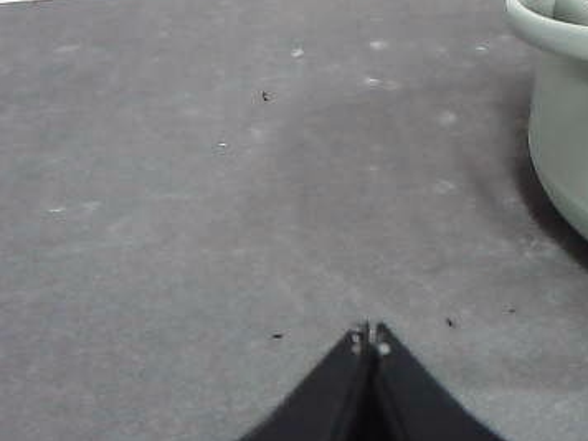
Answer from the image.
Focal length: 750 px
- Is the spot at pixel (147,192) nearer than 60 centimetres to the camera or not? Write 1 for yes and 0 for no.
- 1
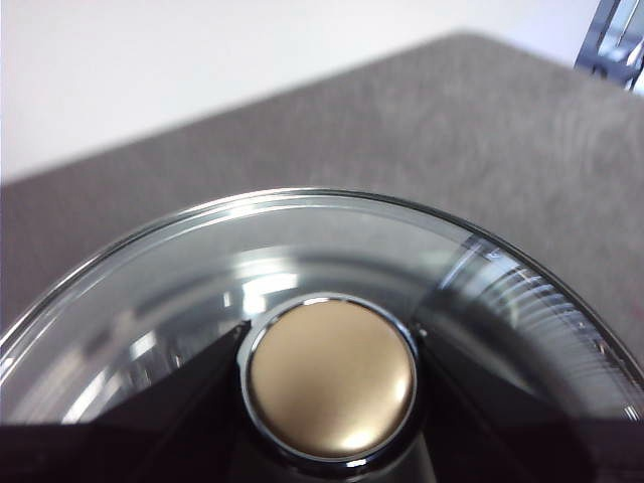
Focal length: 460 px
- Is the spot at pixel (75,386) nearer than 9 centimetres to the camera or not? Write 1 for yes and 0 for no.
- 0
